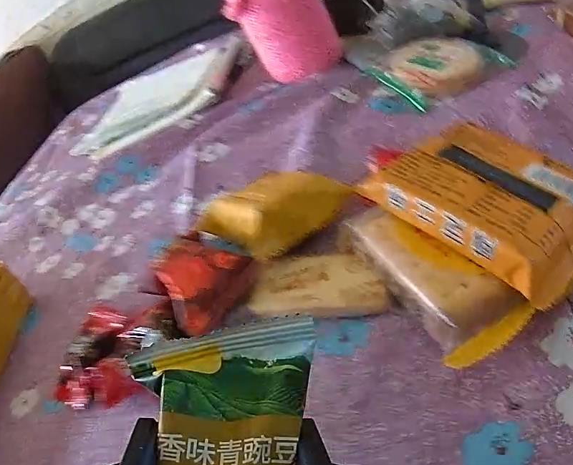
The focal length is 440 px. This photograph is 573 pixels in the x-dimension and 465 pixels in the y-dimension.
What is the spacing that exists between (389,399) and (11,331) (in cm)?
27.2

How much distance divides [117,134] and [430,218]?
1.320ft

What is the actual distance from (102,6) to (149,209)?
1627 millimetres

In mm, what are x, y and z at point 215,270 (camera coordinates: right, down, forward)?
(-34, 18, 208)

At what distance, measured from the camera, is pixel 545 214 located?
0.147 m

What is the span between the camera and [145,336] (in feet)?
0.680

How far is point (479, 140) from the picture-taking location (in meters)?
0.193

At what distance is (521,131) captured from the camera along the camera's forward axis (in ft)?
0.768

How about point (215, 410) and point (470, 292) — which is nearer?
point (215, 410)

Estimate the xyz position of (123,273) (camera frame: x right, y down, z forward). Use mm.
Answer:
(-109, 26, 280)

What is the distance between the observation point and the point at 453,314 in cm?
14.8

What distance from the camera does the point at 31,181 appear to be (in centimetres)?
51.8

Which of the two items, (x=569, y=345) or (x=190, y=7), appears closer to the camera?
(x=569, y=345)

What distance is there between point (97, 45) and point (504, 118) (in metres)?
1.546

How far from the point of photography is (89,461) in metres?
0.179

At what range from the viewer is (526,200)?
155 mm

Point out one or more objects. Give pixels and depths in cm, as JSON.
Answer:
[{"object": "green garlic pea packet", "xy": [233, 441], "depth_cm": 9.5}, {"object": "pink knitted bottle", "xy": [283, 19], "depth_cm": 35.2}, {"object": "round cracker bag", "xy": [426, 66], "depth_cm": 30.8}]
